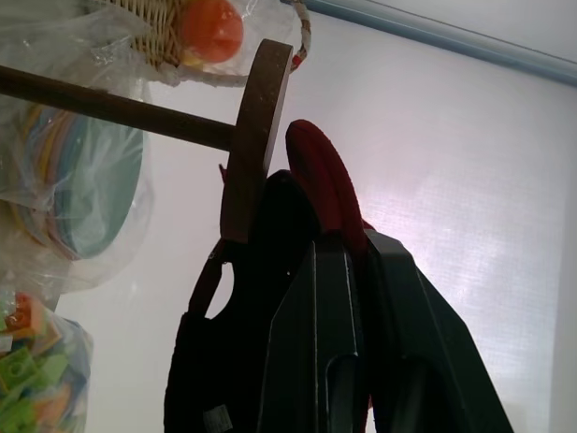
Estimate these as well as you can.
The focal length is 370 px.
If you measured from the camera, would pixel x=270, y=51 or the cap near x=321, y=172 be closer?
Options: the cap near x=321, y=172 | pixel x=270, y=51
the cap near x=321, y=172
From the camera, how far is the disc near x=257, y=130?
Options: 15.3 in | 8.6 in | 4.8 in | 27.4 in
4.8 in
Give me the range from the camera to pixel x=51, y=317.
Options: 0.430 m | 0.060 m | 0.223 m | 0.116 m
0.430 m
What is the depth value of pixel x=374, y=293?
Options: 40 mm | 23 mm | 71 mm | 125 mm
71 mm
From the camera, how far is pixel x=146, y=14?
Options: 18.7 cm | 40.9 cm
40.9 cm
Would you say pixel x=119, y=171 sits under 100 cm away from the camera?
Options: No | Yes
Yes
